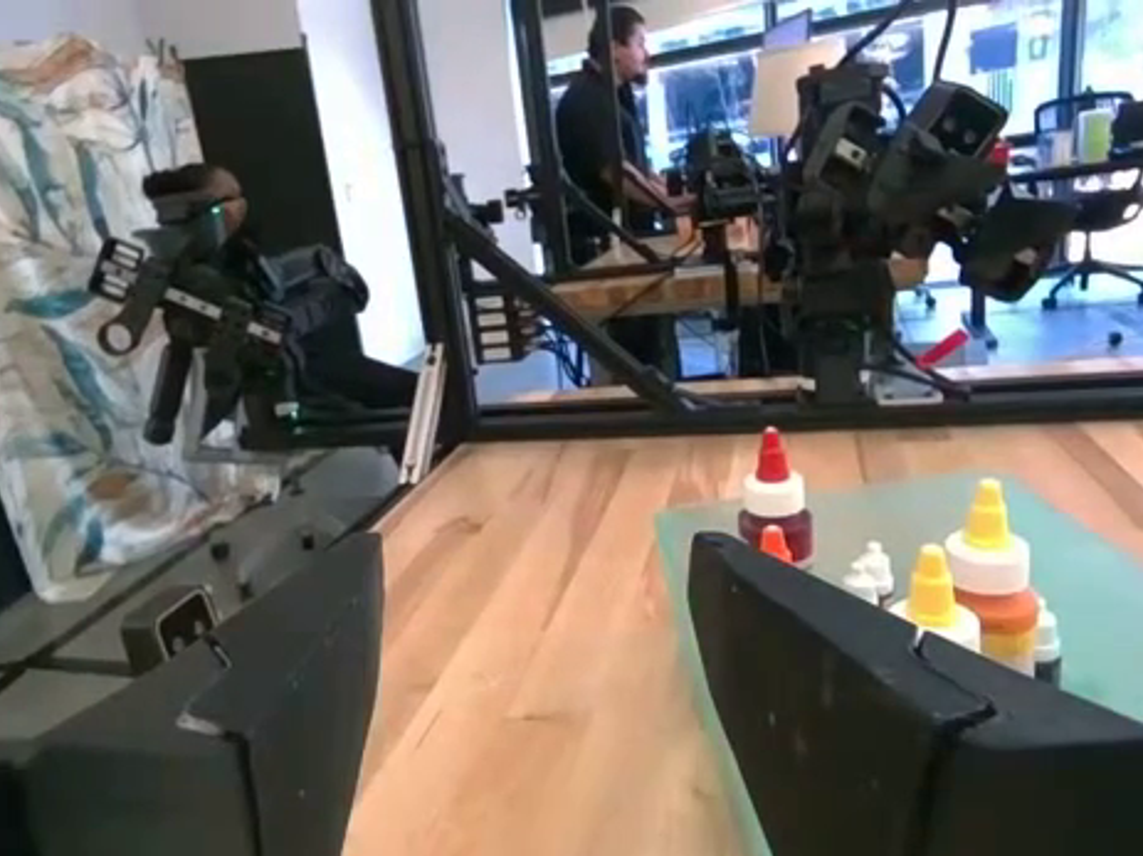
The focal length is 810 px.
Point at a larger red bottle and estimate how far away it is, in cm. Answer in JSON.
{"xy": [773, 484], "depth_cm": 38.0}
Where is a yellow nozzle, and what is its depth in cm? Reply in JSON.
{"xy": [988, 509], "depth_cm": 29.0}
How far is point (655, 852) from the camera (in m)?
0.30
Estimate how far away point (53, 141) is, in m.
2.20
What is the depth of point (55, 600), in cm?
249.7
